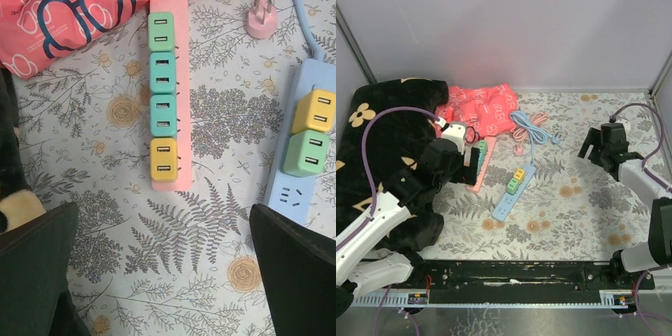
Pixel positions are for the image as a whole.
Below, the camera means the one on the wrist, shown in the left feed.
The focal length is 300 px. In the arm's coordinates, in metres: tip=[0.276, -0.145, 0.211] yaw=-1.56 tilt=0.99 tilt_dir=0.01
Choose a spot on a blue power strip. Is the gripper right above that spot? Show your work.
Blue power strip: pixel (290, 196)
Spot straight below the gripper: (166, 207)
Error right in the image: about 0.134 m
Error up in the image: about 0.012 m
Image right, in the arm's axes = (cos(yaw), sin(yaw)) = (cos(-1.56), sin(-1.56)) = (0.011, -1.000)
Image up, in the arm's axes = (-sin(yaw), cos(yaw)) = (1.000, 0.011)
Move = error right * image right + error up * image up = 0.134 * (0.011, -1.000) + 0.012 * (1.000, 0.011) = (0.013, -0.134) m
Target = tip + move = (0.276, -0.145) + (0.013, -0.134) = (0.289, -0.279) m
Length of the move = sqrt(0.013^2 + (-0.134)^2) = 0.135 m
Lined up (within 0.02 m)? 0.135 >= 0.02, so no
